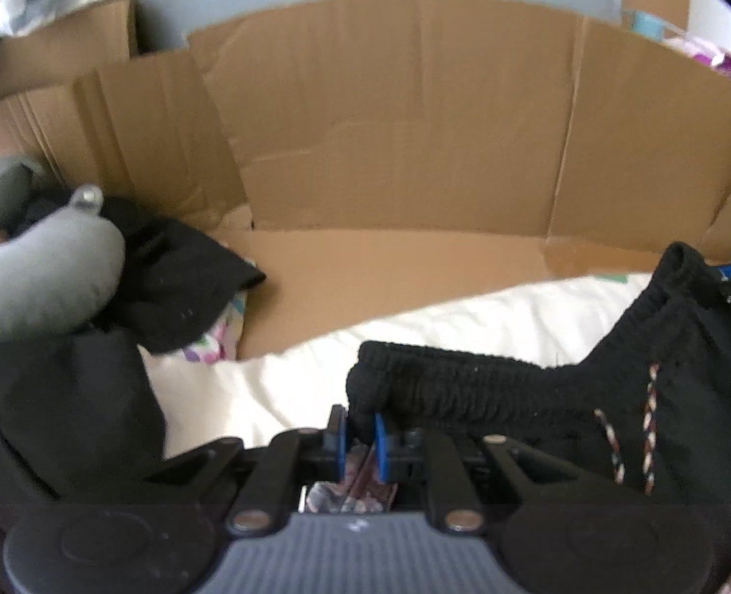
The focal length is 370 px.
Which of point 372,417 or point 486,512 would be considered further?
point 372,417

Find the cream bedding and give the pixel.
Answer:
[410, 337]

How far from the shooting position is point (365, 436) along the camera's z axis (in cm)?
12.9

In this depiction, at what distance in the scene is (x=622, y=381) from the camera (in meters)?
0.17

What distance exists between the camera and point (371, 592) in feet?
0.13

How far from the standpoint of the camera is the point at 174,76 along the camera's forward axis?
278 millimetres

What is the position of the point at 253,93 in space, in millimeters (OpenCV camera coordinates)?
(-108, -203, 307)

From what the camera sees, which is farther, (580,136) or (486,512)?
(580,136)

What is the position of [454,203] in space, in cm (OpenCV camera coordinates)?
(8.8, -9.5, 35.1)

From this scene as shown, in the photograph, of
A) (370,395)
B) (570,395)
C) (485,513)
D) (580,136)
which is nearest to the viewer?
(485,513)

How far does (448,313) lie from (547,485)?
0.16m

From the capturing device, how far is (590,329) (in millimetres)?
194

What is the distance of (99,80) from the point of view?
253 mm

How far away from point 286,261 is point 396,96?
7.35 inches

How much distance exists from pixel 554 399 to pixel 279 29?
1.170ft

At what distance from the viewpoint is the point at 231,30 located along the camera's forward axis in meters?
0.25

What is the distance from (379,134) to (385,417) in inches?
11.20

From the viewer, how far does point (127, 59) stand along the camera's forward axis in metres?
0.25

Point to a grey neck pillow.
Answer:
(35, 277)
